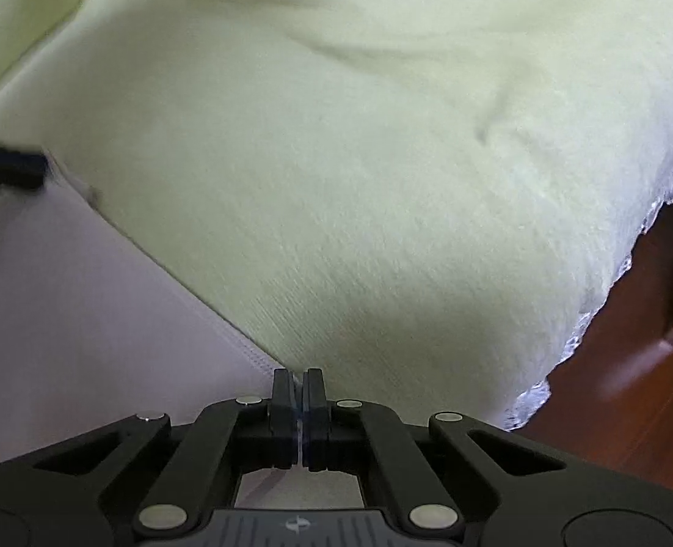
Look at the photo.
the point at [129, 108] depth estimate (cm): 26.4
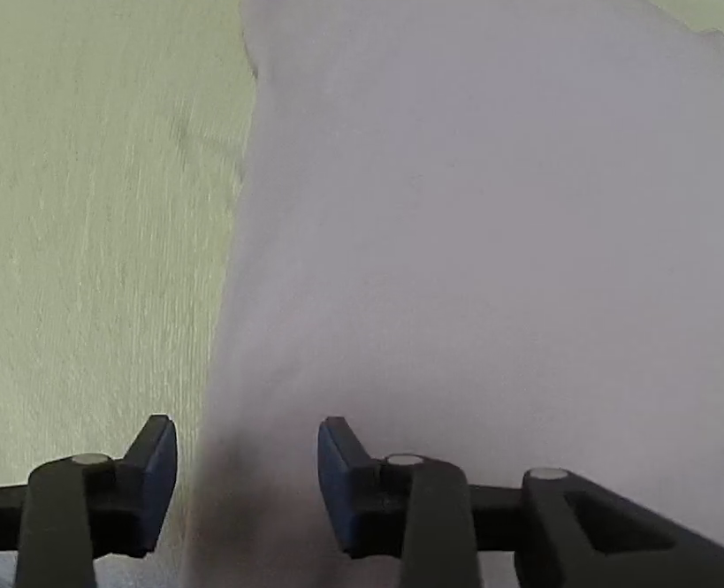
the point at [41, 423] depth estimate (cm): 22.4
